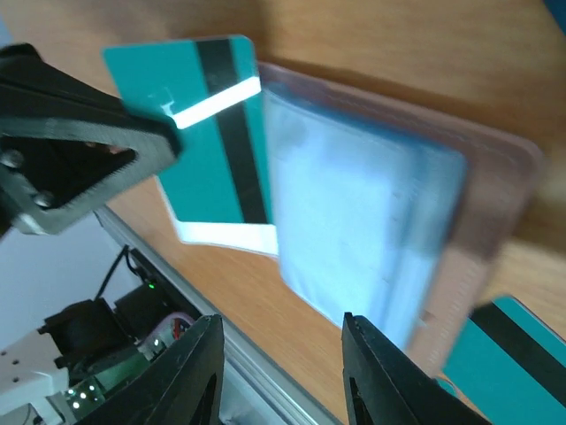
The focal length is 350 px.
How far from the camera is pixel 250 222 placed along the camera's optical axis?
0.16m

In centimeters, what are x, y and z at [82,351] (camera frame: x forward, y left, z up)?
(39.3, 22.6, -16.2)

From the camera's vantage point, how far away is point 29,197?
0.470ft

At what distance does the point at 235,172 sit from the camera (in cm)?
14.3

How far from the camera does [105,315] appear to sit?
43.4cm

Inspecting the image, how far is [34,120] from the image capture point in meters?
0.12

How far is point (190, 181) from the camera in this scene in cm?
15.3

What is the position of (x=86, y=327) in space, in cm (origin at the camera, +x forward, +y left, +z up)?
(41.2, 23.3, -14.0)

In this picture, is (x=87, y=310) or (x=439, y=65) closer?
(x=439, y=65)

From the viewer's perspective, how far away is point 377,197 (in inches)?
4.00

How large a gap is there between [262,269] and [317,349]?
6.1cm

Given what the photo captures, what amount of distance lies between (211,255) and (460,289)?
0.21m

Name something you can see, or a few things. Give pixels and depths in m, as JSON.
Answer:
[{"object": "card holder", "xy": [495, 177], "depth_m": 0.085}, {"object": "teal card", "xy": [208, 168], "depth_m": 0.145}]

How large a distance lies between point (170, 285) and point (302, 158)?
38.9cm

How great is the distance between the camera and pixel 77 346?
39.6 centimetres

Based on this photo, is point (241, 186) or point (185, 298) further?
point (185, 298)

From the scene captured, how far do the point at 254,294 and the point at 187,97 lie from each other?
0.541 ft

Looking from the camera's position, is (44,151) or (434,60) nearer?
(434,60)
